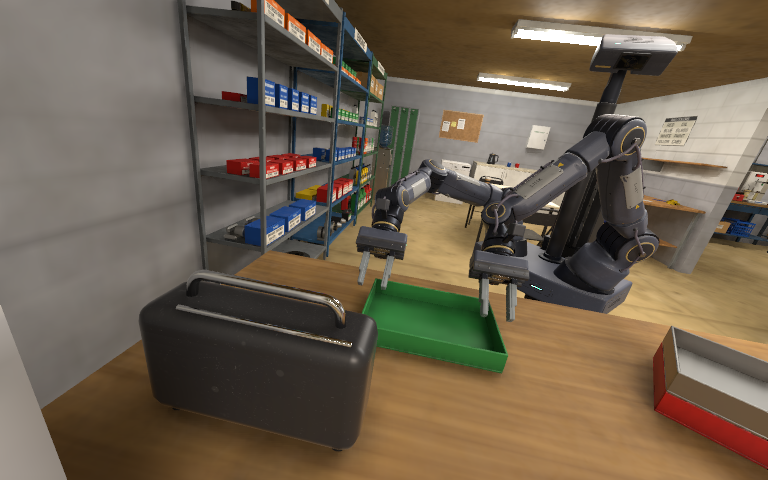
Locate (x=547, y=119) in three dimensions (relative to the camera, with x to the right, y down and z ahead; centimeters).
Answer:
(355.2, -261.8, 635.4)

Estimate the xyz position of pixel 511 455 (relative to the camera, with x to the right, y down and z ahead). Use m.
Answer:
(0.161, 0.272, 0.370)

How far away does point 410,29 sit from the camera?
3.422 meters

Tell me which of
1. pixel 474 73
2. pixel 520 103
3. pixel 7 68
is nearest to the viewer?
pixel 7 68

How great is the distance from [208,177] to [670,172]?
607.7 cm

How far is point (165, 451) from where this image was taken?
1.059ft

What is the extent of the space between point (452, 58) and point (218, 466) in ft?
16.997

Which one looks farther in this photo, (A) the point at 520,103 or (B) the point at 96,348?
(A) the point at 520,103

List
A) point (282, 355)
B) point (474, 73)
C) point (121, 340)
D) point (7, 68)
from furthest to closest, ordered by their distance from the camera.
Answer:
point (474, 73)
point (121, 340)
point (7, 68)
point (282, 355)

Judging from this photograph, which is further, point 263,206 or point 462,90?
point 462,90

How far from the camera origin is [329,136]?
364.4 centimetres

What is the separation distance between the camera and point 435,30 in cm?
334.2

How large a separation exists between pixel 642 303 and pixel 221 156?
396.4 cm

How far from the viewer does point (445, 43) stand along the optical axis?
3746 millimetres

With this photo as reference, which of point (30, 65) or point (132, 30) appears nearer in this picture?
point (30, 65)

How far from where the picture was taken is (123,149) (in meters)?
1.220

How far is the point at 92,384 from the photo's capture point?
15.16 inches

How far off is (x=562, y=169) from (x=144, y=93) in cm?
163.0

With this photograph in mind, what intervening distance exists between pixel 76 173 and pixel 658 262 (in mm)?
6146

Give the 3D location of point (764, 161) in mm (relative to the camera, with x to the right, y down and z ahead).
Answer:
(7817, -1613, 6009)

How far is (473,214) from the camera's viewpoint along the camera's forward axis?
18.570 ft

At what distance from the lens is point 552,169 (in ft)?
2.136

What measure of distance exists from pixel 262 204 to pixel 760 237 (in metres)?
9.544
